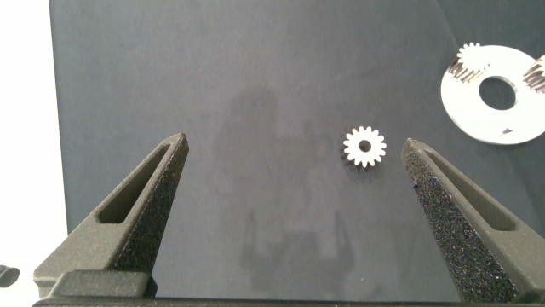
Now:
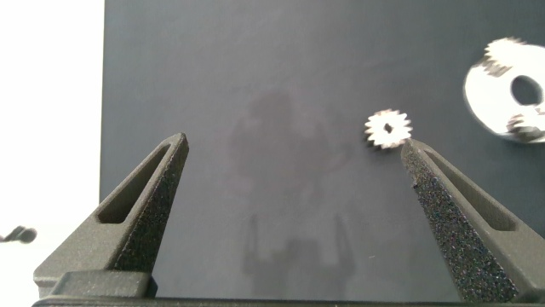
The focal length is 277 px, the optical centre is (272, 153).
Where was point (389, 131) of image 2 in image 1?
[364, 150]
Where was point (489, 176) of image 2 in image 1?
hidden
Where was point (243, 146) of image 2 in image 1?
[218, 176]
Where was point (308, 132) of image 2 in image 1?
[284, 155]
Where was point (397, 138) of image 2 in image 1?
[372, 156]
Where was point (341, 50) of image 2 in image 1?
[310, 65]
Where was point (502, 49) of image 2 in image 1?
[471, 53]
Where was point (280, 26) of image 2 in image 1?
[245, 44]
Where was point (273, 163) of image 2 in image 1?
[251, 192]
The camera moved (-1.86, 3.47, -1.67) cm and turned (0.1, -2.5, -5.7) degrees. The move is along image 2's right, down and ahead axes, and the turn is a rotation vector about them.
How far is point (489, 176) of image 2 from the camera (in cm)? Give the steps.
In image 1: hidden, so can't triangulate
Estimated depth ≈ 34.3 cm
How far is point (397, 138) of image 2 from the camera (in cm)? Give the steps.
In image 1: (372, 156)
Lens distortion: small
Corrected for the turn = (372, 156) rotated by (-0.1, 2.5, 5.7) degrees = (385, 167)
Shift in y = 167 − 138 = 29 px
Pixels from centre = 167 − 153 = 14 px
Depth = (focal length × move down − pixels from centre × move ahead) ÷ shift = (277 × 3.47 − 14 × (-1.67)) ÷ 29 = (961.19 − (-23.38)) ÷ 29 = 984.57 ÷ 29 = 34.0 cm
